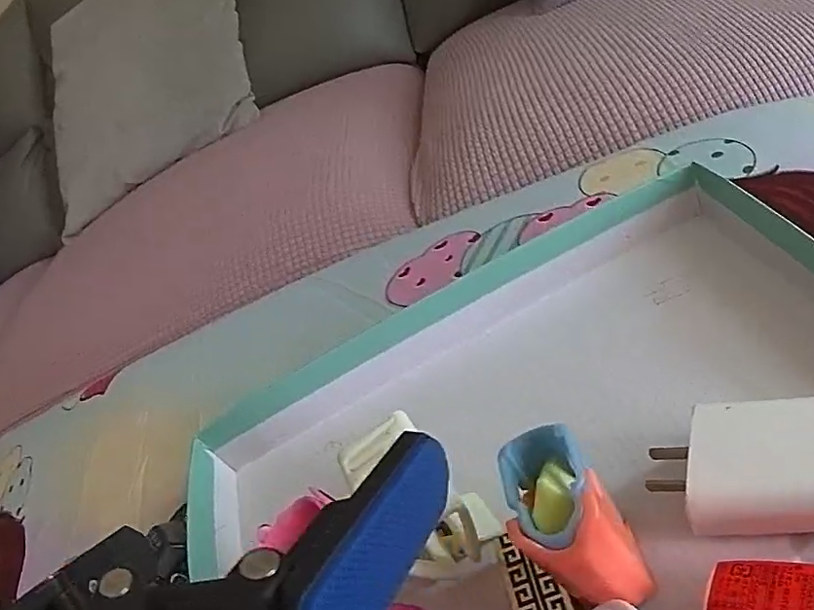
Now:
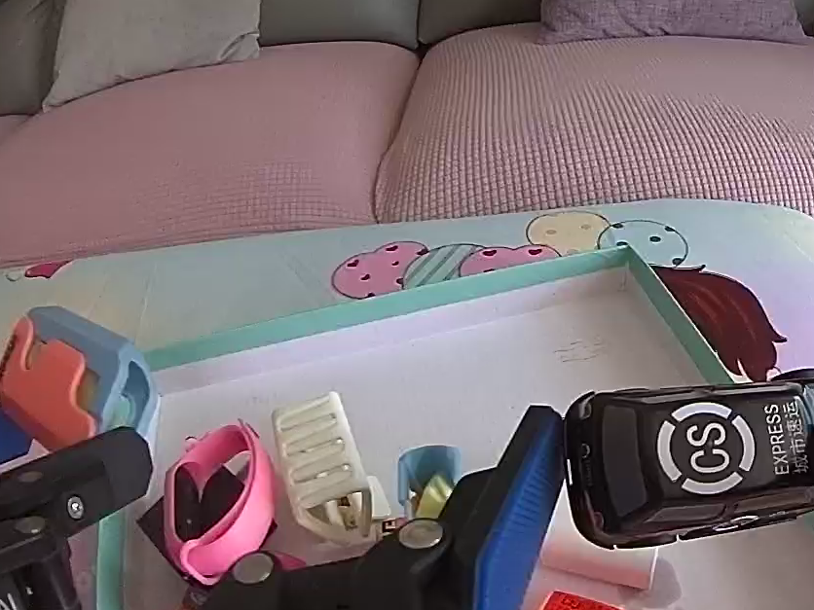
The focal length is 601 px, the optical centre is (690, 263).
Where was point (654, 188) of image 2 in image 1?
[699, 110]
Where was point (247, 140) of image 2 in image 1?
[268, 194]
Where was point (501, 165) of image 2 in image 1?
[535, 134]
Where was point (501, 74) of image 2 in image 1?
[508, 51]
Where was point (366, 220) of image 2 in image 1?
[408, 227]
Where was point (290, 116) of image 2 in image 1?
[306, 158]
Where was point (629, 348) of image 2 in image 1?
[725, 270]
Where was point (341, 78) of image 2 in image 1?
[347, 108]
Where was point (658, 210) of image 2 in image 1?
[710, 128]
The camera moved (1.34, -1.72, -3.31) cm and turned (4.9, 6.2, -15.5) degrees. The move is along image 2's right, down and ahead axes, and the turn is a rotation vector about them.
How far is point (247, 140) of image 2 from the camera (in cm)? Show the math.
Same point in image 1: (268, 194)
Lens distortion: too large to triangulate
Depth ≈ 45.8 cm
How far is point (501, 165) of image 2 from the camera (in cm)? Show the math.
Same point in image 1: (535, 134)
Lens distortion: too large to triangulate
Depth ≈ 47.8 cm
